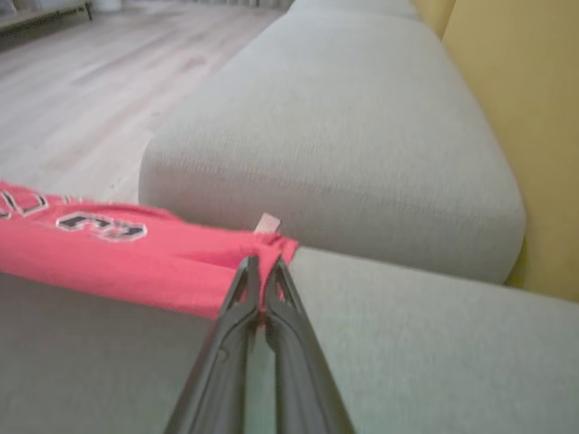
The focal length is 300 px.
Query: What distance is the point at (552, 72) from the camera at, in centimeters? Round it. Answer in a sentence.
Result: The z-distance from the camera to the point at (552, 72) is 48 centimeters.
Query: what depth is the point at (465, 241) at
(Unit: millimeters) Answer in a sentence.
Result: The camera sees the point at (465, 241) at a depth of 388 millimeters.
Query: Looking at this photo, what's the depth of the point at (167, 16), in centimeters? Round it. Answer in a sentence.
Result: The z-distance from the camera to the point at (167, 16) is 251 centimeters.
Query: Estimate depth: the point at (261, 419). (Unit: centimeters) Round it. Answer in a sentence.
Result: The distance between the lens and the point at (261, 419) is 15 centimeters.
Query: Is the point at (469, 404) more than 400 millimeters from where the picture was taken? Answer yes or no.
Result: No.
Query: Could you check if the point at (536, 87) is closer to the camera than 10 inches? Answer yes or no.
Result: No.
